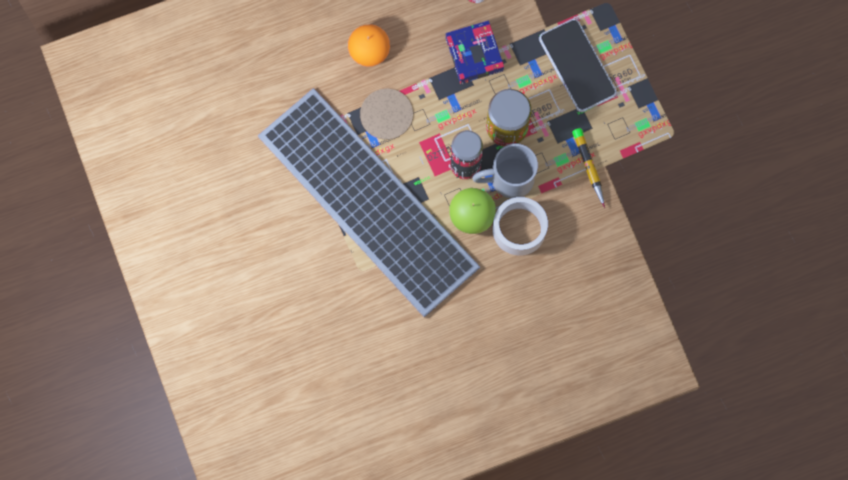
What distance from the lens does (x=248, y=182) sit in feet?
10.742

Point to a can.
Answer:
(508,117)

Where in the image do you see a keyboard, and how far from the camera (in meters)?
[369,202], 3.252 meters

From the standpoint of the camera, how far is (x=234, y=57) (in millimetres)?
3325

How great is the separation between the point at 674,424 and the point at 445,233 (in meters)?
0.966

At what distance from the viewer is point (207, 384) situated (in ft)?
10.479

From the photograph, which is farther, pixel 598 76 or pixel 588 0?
pixel 588 0

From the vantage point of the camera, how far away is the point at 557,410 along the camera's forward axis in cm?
318.5

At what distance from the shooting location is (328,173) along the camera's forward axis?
3.264m

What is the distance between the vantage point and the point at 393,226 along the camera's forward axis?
324.1 centimetres

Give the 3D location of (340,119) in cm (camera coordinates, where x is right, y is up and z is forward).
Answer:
(-14.6, 21.1, 328.6)

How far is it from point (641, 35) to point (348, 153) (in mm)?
1125

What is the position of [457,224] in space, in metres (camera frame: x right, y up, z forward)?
(0.057, 0.026, 3.206)

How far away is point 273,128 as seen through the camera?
3280 millimetres

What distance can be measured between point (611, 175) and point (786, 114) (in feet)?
1.350

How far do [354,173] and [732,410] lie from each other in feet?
3.792

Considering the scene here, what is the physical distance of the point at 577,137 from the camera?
10.754 ft

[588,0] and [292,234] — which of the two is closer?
[292,234]
